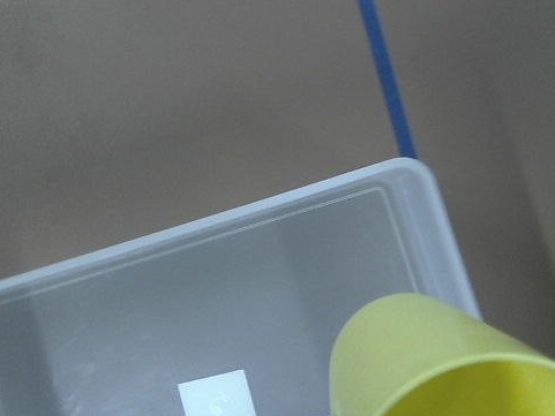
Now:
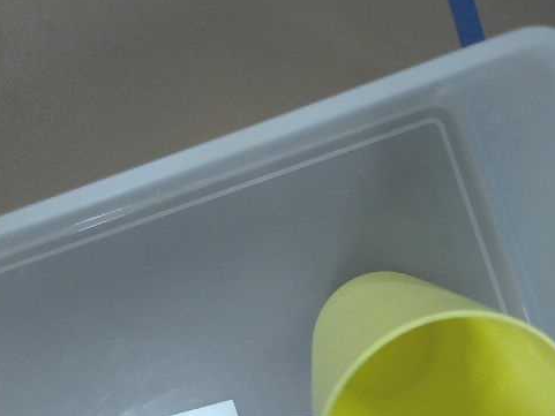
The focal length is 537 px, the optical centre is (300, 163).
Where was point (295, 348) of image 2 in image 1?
[285, 335]
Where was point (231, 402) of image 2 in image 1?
[242, 371]
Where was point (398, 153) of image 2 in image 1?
[355, 209]
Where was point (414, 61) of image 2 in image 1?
[366, 150]
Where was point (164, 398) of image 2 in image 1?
[197, 366]
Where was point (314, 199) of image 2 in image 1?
[300, 237]
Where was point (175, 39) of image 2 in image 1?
[214, 131]
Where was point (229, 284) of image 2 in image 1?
[242, 291]
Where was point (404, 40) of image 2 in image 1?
[360, 137]
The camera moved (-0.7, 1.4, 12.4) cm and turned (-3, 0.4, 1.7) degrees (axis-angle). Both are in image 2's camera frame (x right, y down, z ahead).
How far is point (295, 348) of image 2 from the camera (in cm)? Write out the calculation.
In image 1: (285, 335)
Lens distortion: small
With the camera's turn undone = (285, 335) rotated by (3, -0.4, -1.7) degrees = (286, 305)
Parallax in y = 305 - 348 = -43 px
Pixels from centre = 305 - 163 = 142 px
Depth = (focal length · move down - pixels from centre · move ahead) / parallax = (537 · 1.4 - 142 · 12.4) / (-43) = (751.8 - 1760.8) / (-43) = -1009 / (-43) = 23.5 cm
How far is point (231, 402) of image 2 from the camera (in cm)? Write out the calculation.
In image 1: (242, 371)
Lens distortion: small
With the camera's turn undone = (242, 371) rotated by (3, -0.4, -1.7) degrees = (245, 341)
Parallax in y = 341 - 402 = -61 px
Pixels from centre = 341 - 163 = 178 px
Depth = (focal length · move down - pixels from centre · move ahead) / parallax = (537 · 1.4 - 178 · 12.4) / (-61) = (751.8 - 2207.2) / (-61) = -1455.4 / (-61) = 23.9 cm
